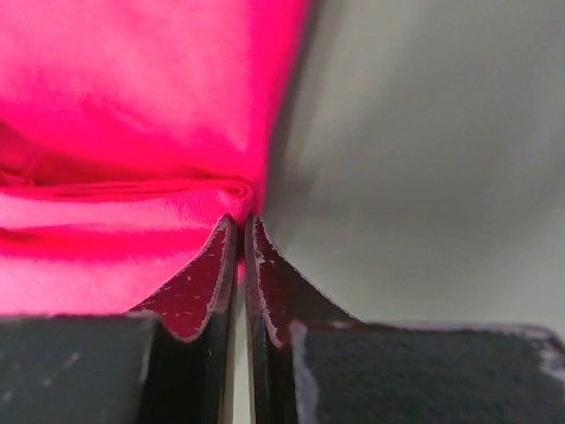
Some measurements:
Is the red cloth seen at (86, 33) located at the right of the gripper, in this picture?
Nope

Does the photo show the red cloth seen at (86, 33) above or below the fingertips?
Above

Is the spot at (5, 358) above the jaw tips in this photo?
Nope

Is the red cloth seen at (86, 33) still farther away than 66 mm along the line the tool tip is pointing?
Nope

